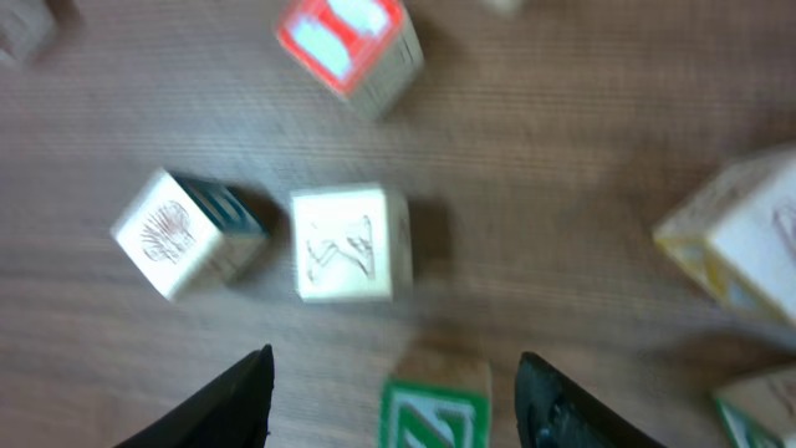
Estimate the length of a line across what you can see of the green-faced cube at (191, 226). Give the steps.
Physical size ~ 4.0 cm
Edge pixels: (144, 274), (228, 191)
Size in the image = sqrt((228 - 144)**2 + (274 - 191)**2) = 118 px
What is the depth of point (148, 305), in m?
0.165
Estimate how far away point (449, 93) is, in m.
0.140
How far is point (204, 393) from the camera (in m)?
0.070
